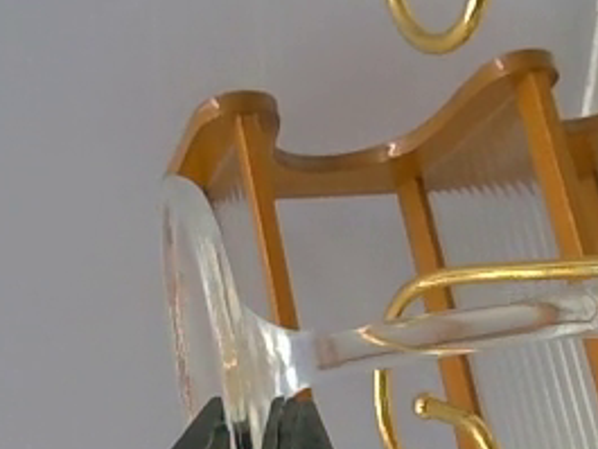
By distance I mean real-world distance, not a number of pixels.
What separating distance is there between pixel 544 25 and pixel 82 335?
0.366 metres

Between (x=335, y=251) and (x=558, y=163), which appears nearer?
(x=558, y=163)

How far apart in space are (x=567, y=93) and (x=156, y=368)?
0.339m

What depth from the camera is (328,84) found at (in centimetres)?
55.8

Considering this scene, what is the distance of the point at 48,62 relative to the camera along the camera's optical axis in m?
0.491

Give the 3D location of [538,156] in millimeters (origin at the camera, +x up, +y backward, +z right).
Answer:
(32, -431, 115)

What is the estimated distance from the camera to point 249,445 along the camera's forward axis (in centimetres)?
11.6

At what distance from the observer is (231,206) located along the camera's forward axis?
1.569ft

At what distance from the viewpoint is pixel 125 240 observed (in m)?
0.526

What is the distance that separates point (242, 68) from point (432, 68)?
0.129 metres

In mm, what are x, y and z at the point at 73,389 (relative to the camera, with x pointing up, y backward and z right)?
(-100, -529, -137)

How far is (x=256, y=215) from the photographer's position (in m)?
0.405

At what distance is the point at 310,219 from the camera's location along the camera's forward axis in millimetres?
542

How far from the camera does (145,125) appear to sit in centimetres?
51.9

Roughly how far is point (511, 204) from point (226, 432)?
48.0cm

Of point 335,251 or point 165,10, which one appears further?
point 335,251

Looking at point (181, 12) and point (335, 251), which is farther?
point (335, 251)

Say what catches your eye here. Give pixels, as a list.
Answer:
- clear wine glass (475, 335)
